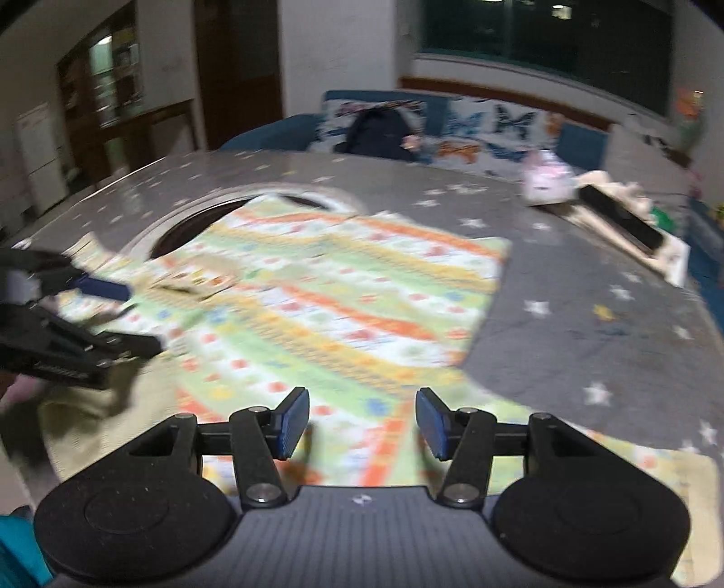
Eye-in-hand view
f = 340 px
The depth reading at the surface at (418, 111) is 1596 millimeters.
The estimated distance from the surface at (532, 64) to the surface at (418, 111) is 1236 millimeters.
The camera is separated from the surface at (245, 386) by 203 millimeters.
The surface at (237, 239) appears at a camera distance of 365 millimeters.
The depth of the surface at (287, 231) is 369 millimeters.
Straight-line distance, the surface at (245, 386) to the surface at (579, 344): 254 millimeters.
